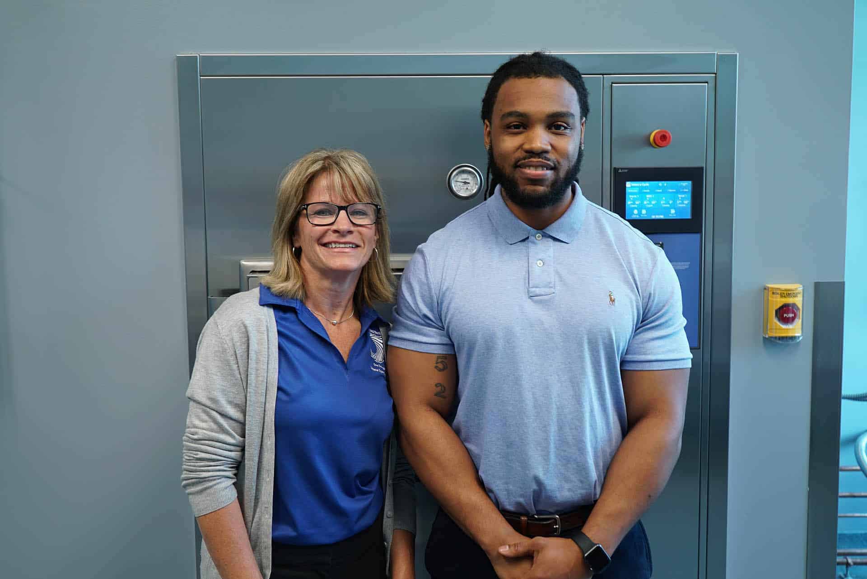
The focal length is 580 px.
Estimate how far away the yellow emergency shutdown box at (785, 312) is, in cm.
164.9
